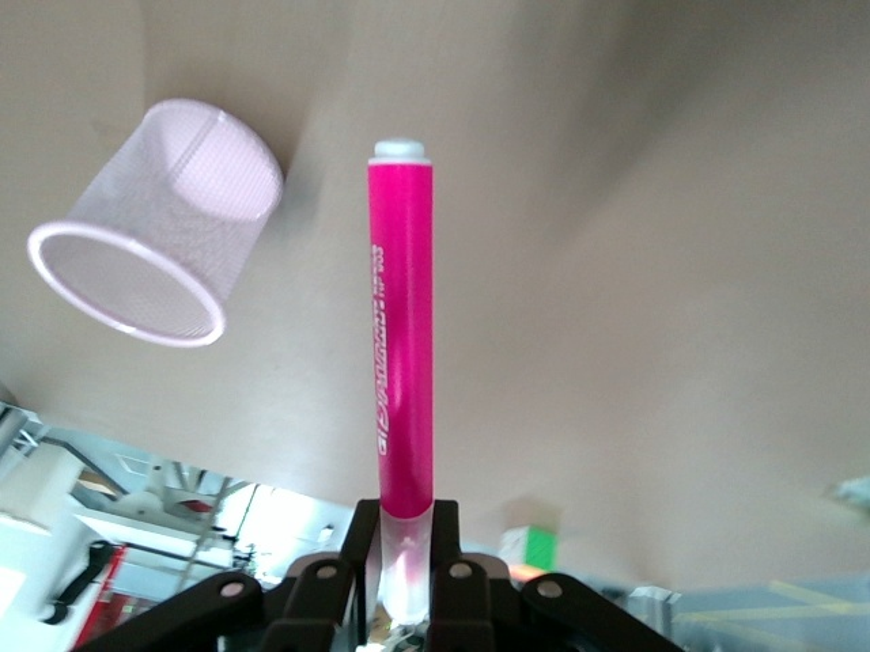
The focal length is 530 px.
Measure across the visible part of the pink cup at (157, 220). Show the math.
Real size ≈ 12.9 cm
Opposite edges: (106, 325), (214, 107)
Size in the image = sqrt((214 - 106)^2 + (325 - 107)^2) = 243 px
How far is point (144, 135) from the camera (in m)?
0.25
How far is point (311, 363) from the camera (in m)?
0.47
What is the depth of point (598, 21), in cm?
19.8
